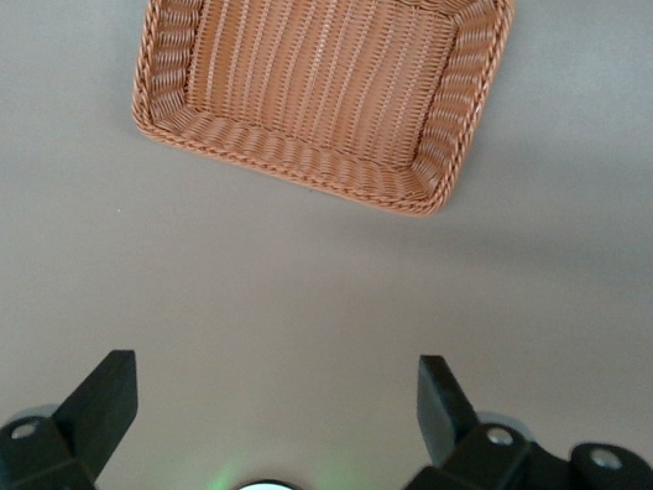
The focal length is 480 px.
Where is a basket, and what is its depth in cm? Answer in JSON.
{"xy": [319, 55], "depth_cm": 53.0}
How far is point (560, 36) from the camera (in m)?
0.52
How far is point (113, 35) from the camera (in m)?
0.54
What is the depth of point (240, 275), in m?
0.60
